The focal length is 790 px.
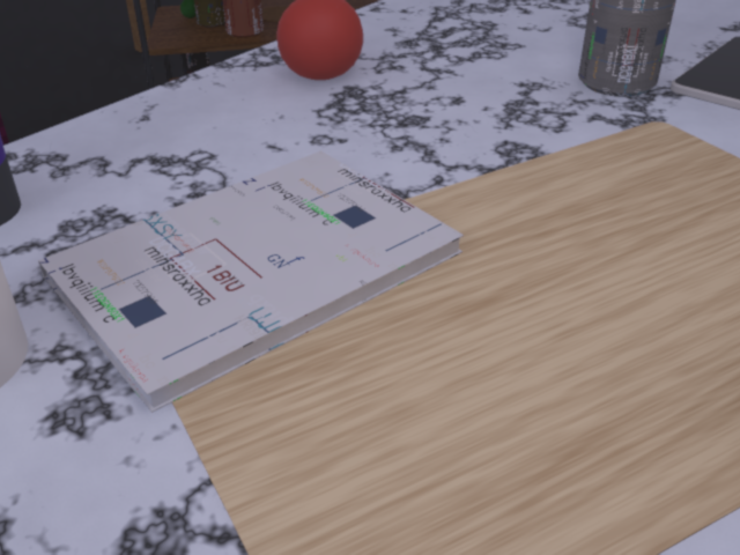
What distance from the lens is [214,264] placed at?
468 mm

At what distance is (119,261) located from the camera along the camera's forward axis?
47.1 centimetres

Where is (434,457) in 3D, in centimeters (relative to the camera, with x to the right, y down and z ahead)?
(3.0, 8.3, 36.7)

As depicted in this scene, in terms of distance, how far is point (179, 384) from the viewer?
0.395 m

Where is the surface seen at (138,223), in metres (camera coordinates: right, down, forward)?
(-0.151, -0.035, 0.505)

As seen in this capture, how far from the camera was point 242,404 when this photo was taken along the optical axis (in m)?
0.394

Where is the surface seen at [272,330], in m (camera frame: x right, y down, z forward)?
(-0.052, 0.028, 0.420)

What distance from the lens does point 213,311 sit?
17.02 inches

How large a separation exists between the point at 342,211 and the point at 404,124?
0.164 metres

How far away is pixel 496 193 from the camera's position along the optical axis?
0.557m

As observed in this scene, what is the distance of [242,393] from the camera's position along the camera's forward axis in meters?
0.400

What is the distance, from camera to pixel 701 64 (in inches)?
28.32

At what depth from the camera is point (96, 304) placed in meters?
0.438
